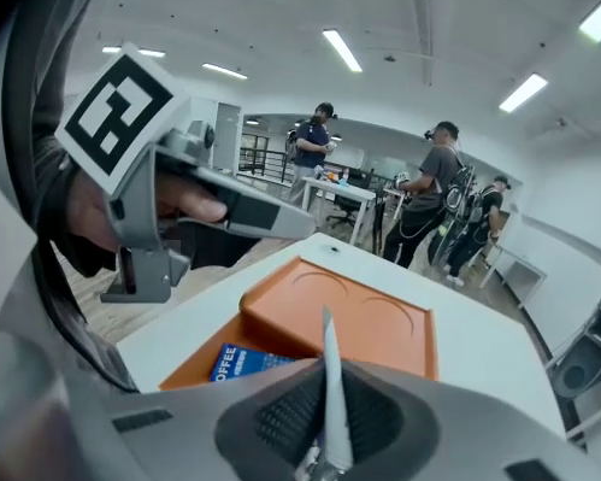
Operator: Give the depth of the spot at pixel (x=316, y=256) relative to the camera. Tell me briefly.
Robot: Maybe 49.0 cm.
Operator: The spot at pixel (x=370, y=104) vs the spot at pixel (x=337, y=181): is the first one farther from the camera? True or false?
Robot: true
Operator: How much distance separates the camera from the spot at pixel (x=360, y=194)? Tell me briefly.
Robot: Depth: 198.8 cm.
Operator: Judging from the image, how far is the spot at pixel (x=310, y=311) from the spot at pixel (x=174, y=303)? Answer in a sentence.
Robot: I'd say 139.4 cm.
Operator: Of the spot at pixel (x=289, y=299) and the spot at pixel (x=174, y=303), is the latter farther from the camera? True or false?
Robot: true
Operator: From the spot at pixel (x=337, y=181), how far is the spot at pixel (x=370, y=104)? Tell me briefly.
Robot: roughly 270.4 cm
Operator: Give the depth of the spot at pixel (x=310, y=311) relative to the camera. Tell me briefly.
Robot: Roughly 21.1 cm.
Operator: Say how far the spot at pixel (x=360, y=194) is from the spot at pixel (x=289, y=299). Tell me briefly.
Robot: Best guess: 198.5 cm.
